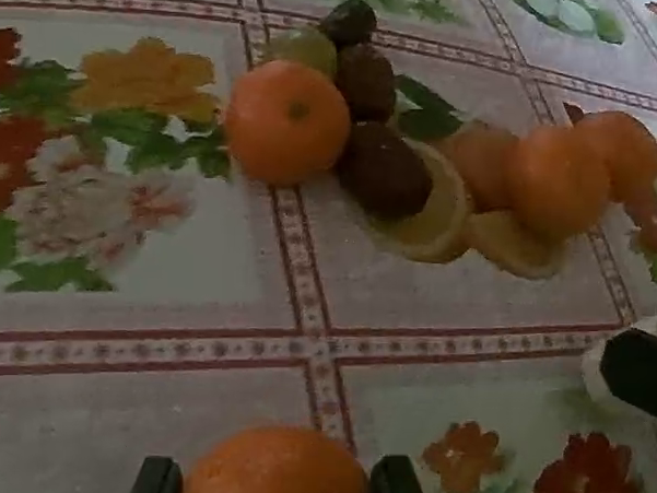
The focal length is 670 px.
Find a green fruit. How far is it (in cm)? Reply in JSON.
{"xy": [323, 49], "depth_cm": 19.4}
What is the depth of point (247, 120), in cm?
16.8
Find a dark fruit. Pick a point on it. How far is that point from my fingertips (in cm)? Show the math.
Where the fingertips would meet: pixel (271, 476), depth ≈ 13.1 cm
Dark fruit: pixel (383, 173), depth ≈ 18.1 cm
Ahead = object depth − fingertip depth = 18.1 − 13.1 = 5.0 cm
Right of the fingertips ≈ 3.1 cm
Down from the fingertips ≈ -7.0 cm
Distance = √(ahead² + right² + down²) = √(5.0² + 3.1² + (-7.0)²) = 9.1 cm
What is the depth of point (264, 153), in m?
0.170
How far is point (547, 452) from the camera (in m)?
0.174
